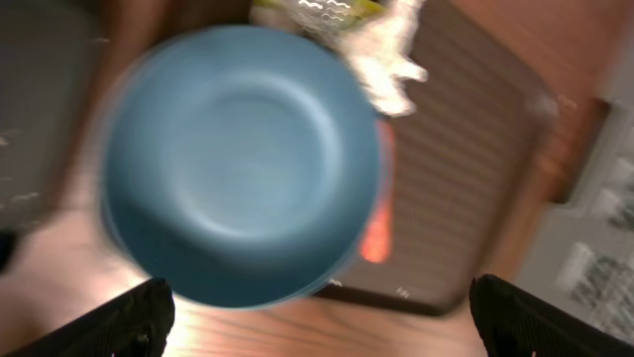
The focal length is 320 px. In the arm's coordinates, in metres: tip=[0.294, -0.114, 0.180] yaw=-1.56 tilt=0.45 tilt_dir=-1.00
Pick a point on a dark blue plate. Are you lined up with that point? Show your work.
Dark blue plate: at (241, 186)
Spot straight below the gripper: (233, 172)
Gap right in the picture ≈ 0.006 m
Gap up in the picture ≈ -0.012 m
Picture right, in the arm's axes = (cos(yaw), sin(yaw)) = (cos(-1.56), sin(-1.56)) = (0.011, -1.000)
Picture up, in the arm's axes = (-sin(yaw), cos(yaw)) = (1.000, 0.011)
Move = gap right × picture right + gap up × picture up = 0.006 × (0.011, -1.000) + (-0.012) × (1.000, 0.011) = (-0.012, -0.006) m
Target = tip + move = (0.294, -0.114) + (-0.012, -0.006) = (0.282, -0.120) m
Distance to move = √((-0.012)² + (-0.006)²) = 0.013 m
Lined up (within 0.02 m)? 0.013 < 0.02, so yes
